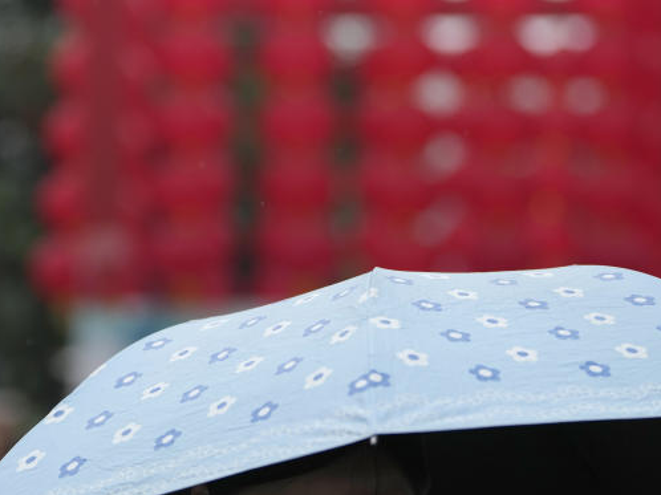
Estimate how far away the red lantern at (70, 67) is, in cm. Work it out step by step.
Opposite edges: (71, 32), (70, 93)
True span: about 31.6 cm
Apparent span = sqrt((71 - 70)^2 + (93 - 32)^2) = 61 px
Focal length: about 2130 px
Depth = focal length * true span / apparent span = 2130 * 31.6 / 61 = 1103.4 cm
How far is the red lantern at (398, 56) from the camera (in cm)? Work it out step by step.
Opposite edges: (363, 66), (434, 58)
True span: about 36.9 cm
Apparent span = sqrt((434 - 363)^2 + (66 - 58)^2) = 71 px
Depth = focal length * true span / apparent span = 2130 * 36.9 / 71 = 1107.0 cm
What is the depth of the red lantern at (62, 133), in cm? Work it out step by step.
Opposite edges: (64, 100), (64, 159)
True span: about 30.0 cm
Apparent span = 159 - 100 = 59 px
Depth = focal length * true span / apparent span = 2130 * 30.0 / 59 = 1083.1 cm
